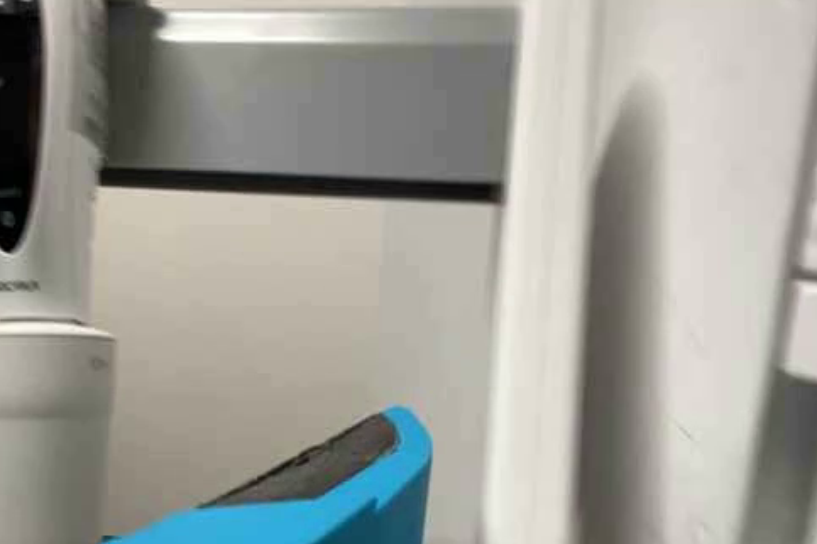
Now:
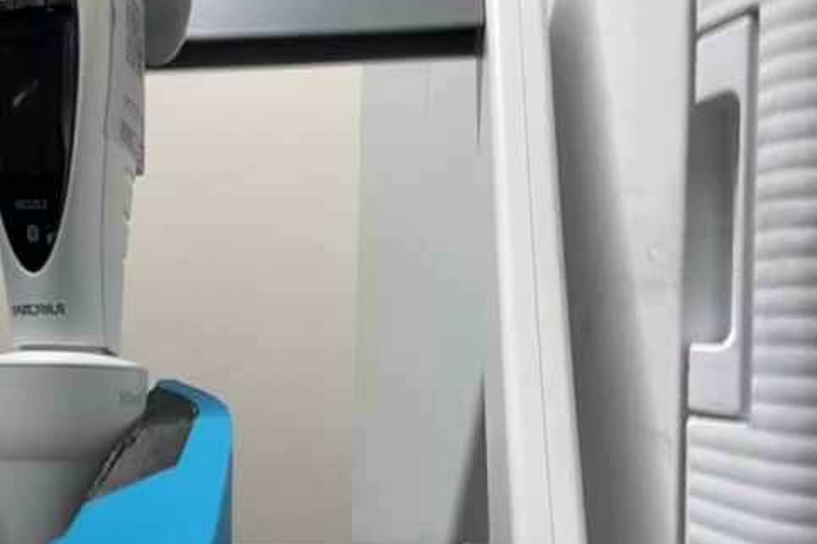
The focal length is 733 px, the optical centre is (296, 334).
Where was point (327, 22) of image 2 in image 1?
[303, 158]
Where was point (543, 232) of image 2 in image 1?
[551, 505]
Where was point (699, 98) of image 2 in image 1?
[787, 368]
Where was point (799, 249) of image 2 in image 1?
out of view
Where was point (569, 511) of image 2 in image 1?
out of view
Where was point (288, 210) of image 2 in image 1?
hidden
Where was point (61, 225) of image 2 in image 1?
moved
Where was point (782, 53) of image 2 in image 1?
out of view
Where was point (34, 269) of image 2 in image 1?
moved
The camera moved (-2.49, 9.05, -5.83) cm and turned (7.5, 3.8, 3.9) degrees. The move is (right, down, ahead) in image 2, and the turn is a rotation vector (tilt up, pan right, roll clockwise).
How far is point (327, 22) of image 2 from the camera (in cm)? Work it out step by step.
Match in image 1: (303, 158)
Lens distortion: small
With the camera's turn undone = (303, 158) rotated by (-7.5, -3.8, -3.9) degrees = (246, 258)
Disparity in y = 258 - 22 = 236 px
Pixels from centre = 258 - 334 = -76 px
Depth = (focal length * move down - pixels from centre * move ahead) / disparity = (733 * 9.05 - (-76) * (-5.83)) / 236 = (6633.65 - 443.08) / 236 = 6190.57 / 236 = 26.2 cm
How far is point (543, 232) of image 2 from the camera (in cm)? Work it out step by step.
Match in image 1: (551, 505)
Lens distortion: small
With the camera's turn undone = (551, 505) rotated by (-7.5, -3.8, -3.9) degrees = (521, 588)
Disparity in y = 588 - 232 = 356 px
Pixels from centre = 588 - 334 = 254 px
Depth = (focal length * move down - pixels from centre * move ahead) / disparity = (733 * 9.05 - 254 * (-5.83)) / 356 = (6633.65 - (-1480.82)) / 356 = 8114.47 / 356 = 22.8 cm
